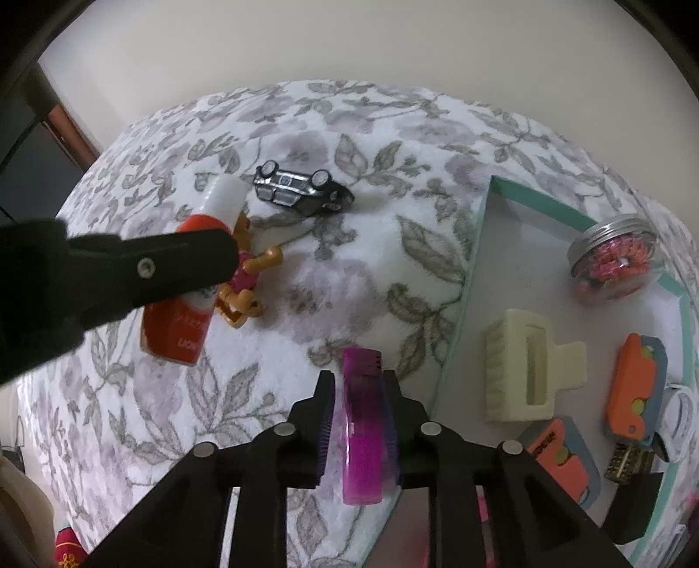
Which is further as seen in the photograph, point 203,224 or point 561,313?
point 561,313

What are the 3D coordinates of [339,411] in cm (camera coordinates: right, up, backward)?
(-0.8, -5.4, -13.5)

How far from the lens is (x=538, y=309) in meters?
0.137

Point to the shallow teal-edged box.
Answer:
[475, 271]

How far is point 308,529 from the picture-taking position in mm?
110

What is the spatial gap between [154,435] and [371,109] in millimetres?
351

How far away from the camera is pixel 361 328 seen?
5.82 inches

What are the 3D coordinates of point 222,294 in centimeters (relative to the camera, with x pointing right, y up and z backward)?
(-7.1, 0.7, -13.2)

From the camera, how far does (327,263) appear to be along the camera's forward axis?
0.539 ft

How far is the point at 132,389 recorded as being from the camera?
0.482 feet

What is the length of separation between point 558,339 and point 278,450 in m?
0.159

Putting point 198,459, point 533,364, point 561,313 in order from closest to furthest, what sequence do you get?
point 198,459 → point 533,364 → point 561,313

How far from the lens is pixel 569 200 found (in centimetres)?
16.5

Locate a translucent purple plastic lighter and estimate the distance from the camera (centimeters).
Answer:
[360, 419], 12.1 centimeters

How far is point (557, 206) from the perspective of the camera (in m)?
0.133

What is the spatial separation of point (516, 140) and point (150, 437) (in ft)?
1.340

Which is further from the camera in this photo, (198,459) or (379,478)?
(379,478)

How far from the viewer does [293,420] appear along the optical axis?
0.087 m

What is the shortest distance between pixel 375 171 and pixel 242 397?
0.181 m
